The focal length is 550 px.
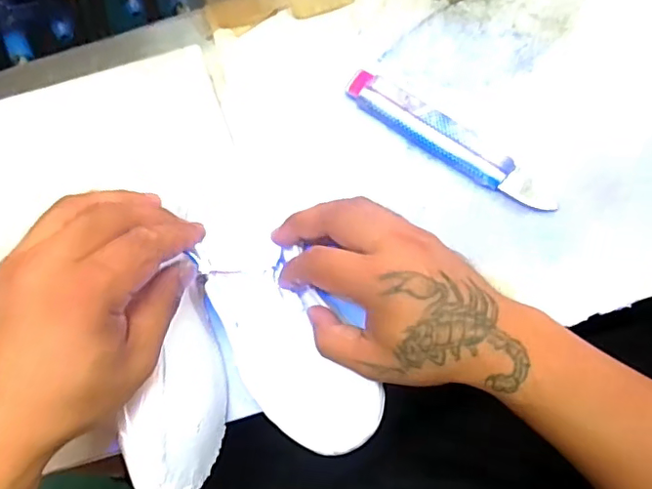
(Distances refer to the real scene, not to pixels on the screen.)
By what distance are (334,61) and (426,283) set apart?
0.193 meters

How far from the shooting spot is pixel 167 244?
11.77 inches

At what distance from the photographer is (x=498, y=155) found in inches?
14.69

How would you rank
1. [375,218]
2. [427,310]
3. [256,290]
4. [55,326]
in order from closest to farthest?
[55,326], [427,310], [375,218], [256,290]

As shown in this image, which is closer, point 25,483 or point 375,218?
point 25,483

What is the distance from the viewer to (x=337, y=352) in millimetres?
333

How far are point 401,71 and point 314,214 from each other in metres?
0.136

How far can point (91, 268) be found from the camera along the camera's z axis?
266 mm

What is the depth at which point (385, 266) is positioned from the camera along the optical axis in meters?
0.302

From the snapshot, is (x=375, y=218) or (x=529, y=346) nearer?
(x=529, y=346)

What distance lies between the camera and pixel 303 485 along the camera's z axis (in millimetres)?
441

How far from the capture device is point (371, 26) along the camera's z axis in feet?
1.329

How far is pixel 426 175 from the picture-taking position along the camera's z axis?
15.30 inches

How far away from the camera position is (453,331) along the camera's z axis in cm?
29.9

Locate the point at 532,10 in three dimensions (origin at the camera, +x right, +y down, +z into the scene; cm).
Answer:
(14.8, -16.6, 38.8)

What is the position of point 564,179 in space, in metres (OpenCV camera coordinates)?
(0.167, -0.045, 0.367)

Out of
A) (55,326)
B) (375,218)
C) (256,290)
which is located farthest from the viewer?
(256,290)

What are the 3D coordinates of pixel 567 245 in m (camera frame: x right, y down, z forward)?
(0.171, 0.001, 0.369)

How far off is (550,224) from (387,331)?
0.152 m

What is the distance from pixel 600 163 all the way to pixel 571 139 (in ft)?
0.087

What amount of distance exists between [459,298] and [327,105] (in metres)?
0.180

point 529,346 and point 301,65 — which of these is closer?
point 529,346

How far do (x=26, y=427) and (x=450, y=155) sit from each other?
0.286m
